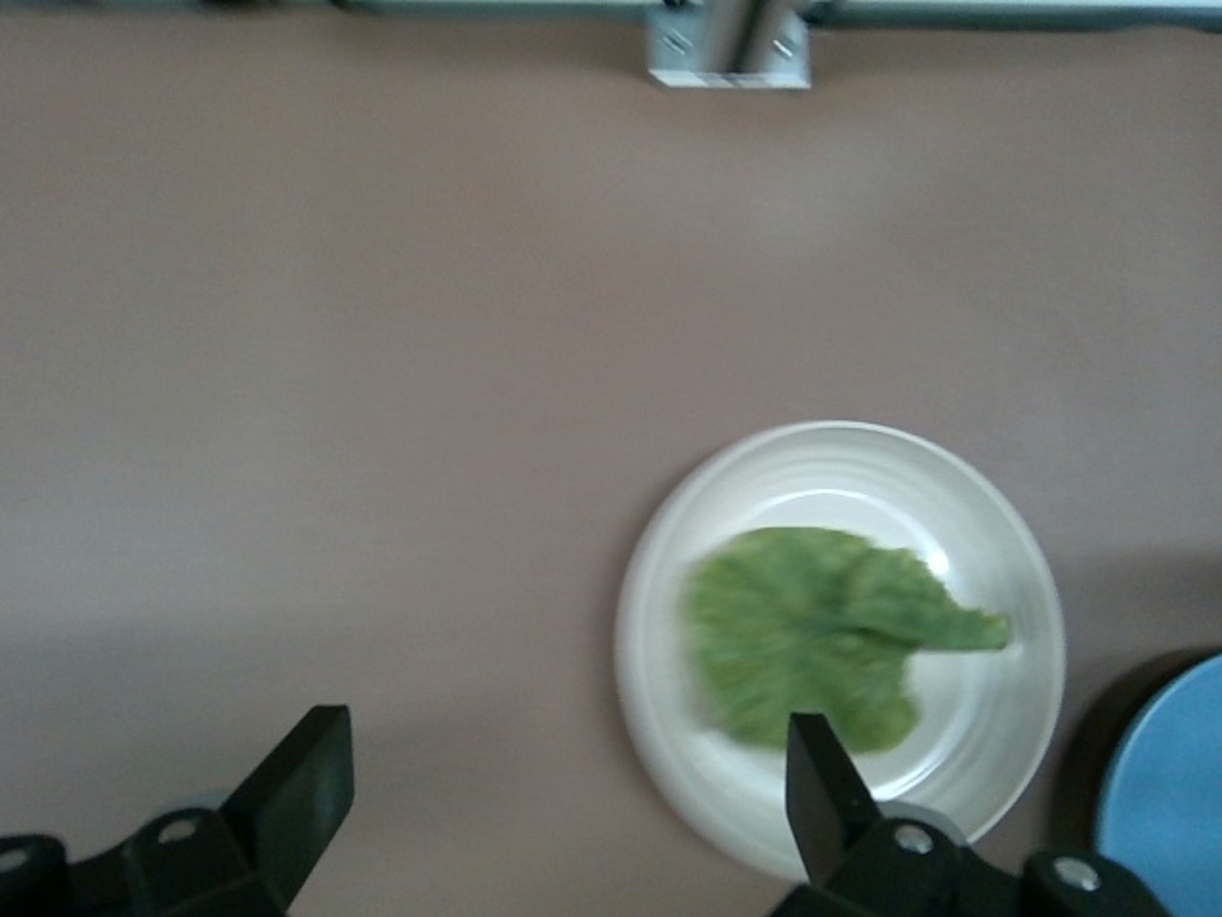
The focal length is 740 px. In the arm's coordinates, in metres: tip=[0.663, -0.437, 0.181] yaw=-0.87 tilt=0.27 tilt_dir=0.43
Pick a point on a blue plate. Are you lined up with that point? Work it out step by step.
Blue plate: at (1159, 797)
Going straight down, the gripper lands at: (568, 672)
Offset right in the picture ≈ 0.276 m
Offset up in the picture ≈ -0.064 m
Picture right, in the arm's axes = (cos(yaw), sin(yaw)) = (cos(-0.87), sin(-0.87)) = (0.645, -0.764)
Picture up, in the arm's axes = (-sin(yaw), cos(yaw)) = (0.764, 0.645)
Move = offset right · picture right + offset up · picture up = 0.276 · (0.645, -0.764) + (-0.064) · (0.764, 0.645) = (0.129, -0.252) m
Target = tip + move = (0.663, -0.437) + (0.129, -0.252) = (0.792, -0.689) m
Length of the move = √(0.129² + (-0.252)²) = 0.283 m
Lined up (within 0.02 m)? 0.283 ≥ 0.02, so no
